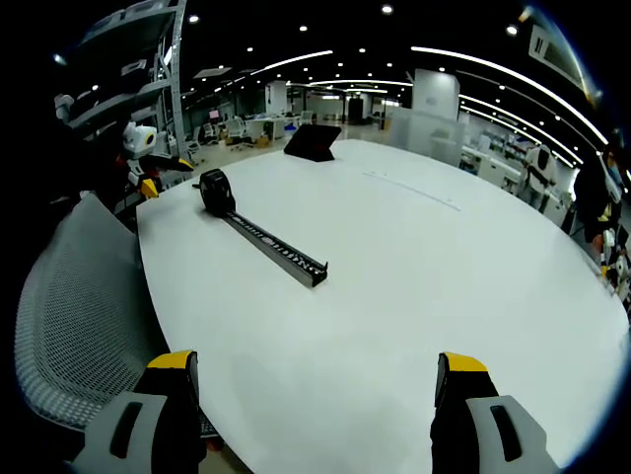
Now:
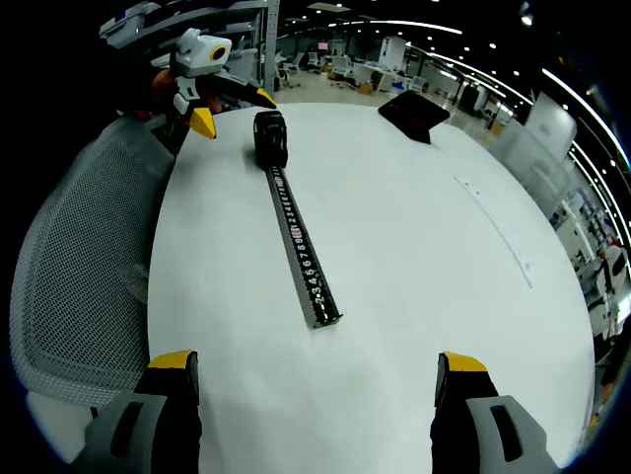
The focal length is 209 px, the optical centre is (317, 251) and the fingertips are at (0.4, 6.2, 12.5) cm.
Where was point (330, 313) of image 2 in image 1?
[318, 269]
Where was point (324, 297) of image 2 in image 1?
[309, 263]
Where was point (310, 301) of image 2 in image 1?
[300, 270]
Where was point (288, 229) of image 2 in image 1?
[260, 241]
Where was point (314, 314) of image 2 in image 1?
[308, 276]
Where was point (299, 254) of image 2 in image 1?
[277, 250]
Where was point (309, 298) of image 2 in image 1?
[298, 269]
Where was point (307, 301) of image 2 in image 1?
[297, 272]
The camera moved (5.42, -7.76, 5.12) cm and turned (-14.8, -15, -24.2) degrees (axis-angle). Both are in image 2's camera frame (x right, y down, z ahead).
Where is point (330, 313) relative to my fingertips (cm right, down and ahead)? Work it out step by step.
In image 1: (318, 269)
Lens distortion: small
Corrected for the turn = (318, 269) rotated by (14.8, 15, 24.2) degrees = (377, 226)
Disparity in y = 226 - 313 = -87 px
Pixels from centre = 226 - 251 = -25 px
Depth = (focal length * move down - pixels from centre * move ahead) / disparity = (209 * (-7.76) - (-25) * 5.12) / (-87) = (-1621.84 - (-128)) / (-87) = -1493.84 / (-87) = 17.2 cm
Right of the camera = (x - centre x) * depth / focal length = (330 - 317) * 17.2 / 209 = 1.1 cm
Down from the camera = (y - centre y) * depth / focal length = (313 - 251) * 17.2 / 209 = 5.1 cm
From the fingertips = (right, down, depth) - fingertips = (1.1, 5.1, 17.2) - (0.4, 6.2, 12.5) = (0.7, -1.1, 4.7) cm
Would the fingertips close on that exact spot? no
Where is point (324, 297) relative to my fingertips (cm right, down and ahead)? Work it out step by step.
In image 1: (309, 263)
Lens distortion: small
Corrected for the turn = (309, 263) rotated by (14.8, 15, 24.2) degrees = (371, 217)
Disparity in y = 217 - 297 = -80 px
Pixels from centre = 217 - 251 = -34 px
Depth = (focal length * move down - pixels from centre * move ahead) / disparity = (209 * (-7.76) - (-34) * 5.12) / (-80) = (-1621.84 - (-174.08)) / (-80) = -1447.76 / (-80) = 18.1 cm
Right of the camera = (x - centre x) * depth / focal length = (324 - 317) * 18.1 / 209 = 0.6 cm
Down from the camera = (y - centre y) * depth / focal length = (297 - 251) * 18.1 / 209 = 4.0 cm
From the fingertips = (right, down, depth) - fingertips = (0.6, 4.0, 18.1) - (0.4, 6.2, 12.5) = (0.2, -2.2, 5.6) cm
Would the fingertips close on that exact spot? no
